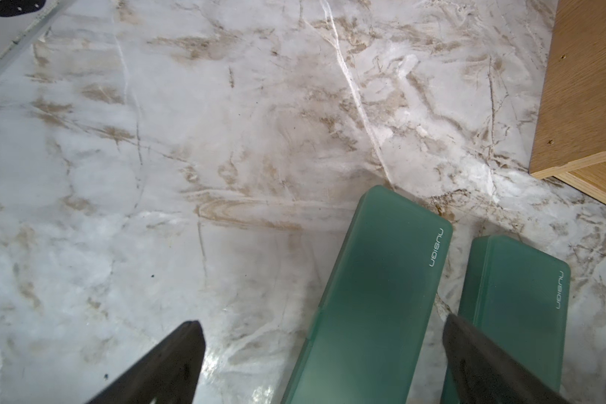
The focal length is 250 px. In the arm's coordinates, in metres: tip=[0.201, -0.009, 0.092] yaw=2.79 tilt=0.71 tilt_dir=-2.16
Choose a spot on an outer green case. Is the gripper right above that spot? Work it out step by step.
Outer green case: pixel (356, 361)
Where the gripper would land: (299, 293)
Gap right in the image ≈ 0.032 m
Gap up in the image ≈ -0.033 m
Image right, in the arm's axes = (cos(yaw), sin(yaw)) = (cos(2.79), sin(2.79)) = (-0.939, 0.344)
Image up, in the arm's axes = (-sin(yaw), cos(yaw)) = (-0.344, -0.939)
Move = gap right × image right + gap up × image up = 0.032 × (-0.939, 0.344) + (-0.033) × (-0.344, -0.939) = (-0.019, 0.042) m
Target = tip + move = (0.201, -0.009) + (-0.019, 0.042) = (0.182, 0.033) m
Distance to move = √((-0.019)² + 0.042²) = 0.046 m
Lined up (within 0.02 m)? 0.046 ≥ 0.02, so no
